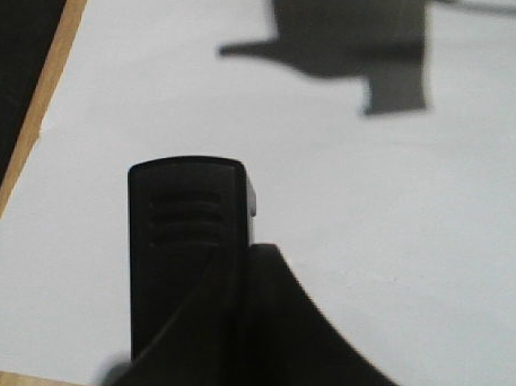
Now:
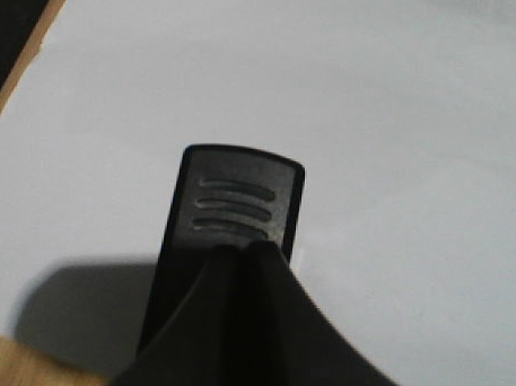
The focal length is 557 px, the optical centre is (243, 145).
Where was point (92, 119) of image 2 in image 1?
[86, 176]
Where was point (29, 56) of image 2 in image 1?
[29, 140]
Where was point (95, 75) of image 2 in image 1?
[84, 140]
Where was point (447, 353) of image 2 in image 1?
[423, 306]
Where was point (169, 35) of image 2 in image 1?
[141, 95]
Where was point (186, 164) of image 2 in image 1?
moved
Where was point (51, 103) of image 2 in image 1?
[50, 171]
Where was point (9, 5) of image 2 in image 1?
[3, 99]
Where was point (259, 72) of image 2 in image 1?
[220, 109]
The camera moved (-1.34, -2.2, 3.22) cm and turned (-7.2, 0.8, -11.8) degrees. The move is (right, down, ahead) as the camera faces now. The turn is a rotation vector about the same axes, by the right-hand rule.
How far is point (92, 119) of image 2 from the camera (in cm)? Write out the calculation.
Match in image 1: (86, 176)
Lens distortion: small
Without the rotation = (86, 176) rotated by (7.2, -0.8, 11.8) degrees = (81, 72)
Shift in y = 72 - 119 = -47 px
Pixels from centre = 72 - 145 = -73 px
Depth = (focal length × move down - pixels from centre × move ahead) / shift = (557 × (-2.2) - (-73) × 3.22) / (-47) = (-1225.4 - (-235.06)) / (-47) = -990.34 / (-47) = 21.1 cm
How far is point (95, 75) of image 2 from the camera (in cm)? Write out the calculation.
Match in image 1: (84, 140)
Lens distortion: small
Without the rotation = (84, 140) rotated by (7.2, -0.8, 11.8) degrees = (85, 36)
Shift in y = 36 - 75 = -39 px
Pixels from centre = 36 - 145 = -109 px
Depth = (focal length × move down - pixels from centre × move ahead) / shift = (557 × (-2.2) - (-109) × 3.22) / (-39) = (-1225.4 - (-350.98)) / (-39) = -874.42 / (-39) = 22.4 cm
